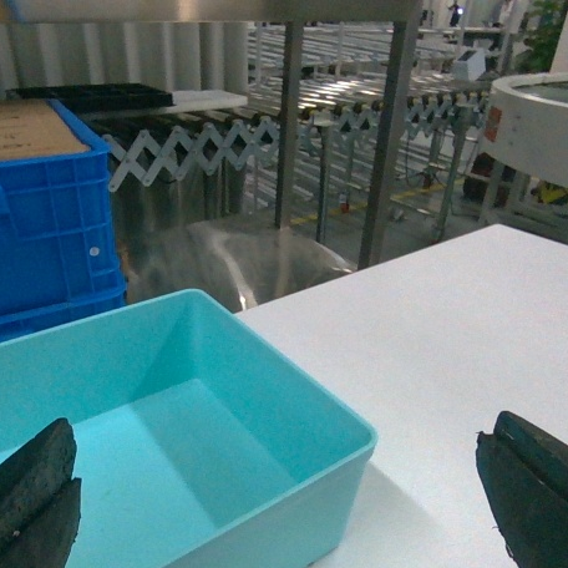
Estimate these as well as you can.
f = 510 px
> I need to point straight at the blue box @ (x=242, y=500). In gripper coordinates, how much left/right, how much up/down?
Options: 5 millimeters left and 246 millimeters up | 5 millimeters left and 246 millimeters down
5 millimeters left and 246 millimeters down
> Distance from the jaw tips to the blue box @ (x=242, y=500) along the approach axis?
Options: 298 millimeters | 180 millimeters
180 millimeters
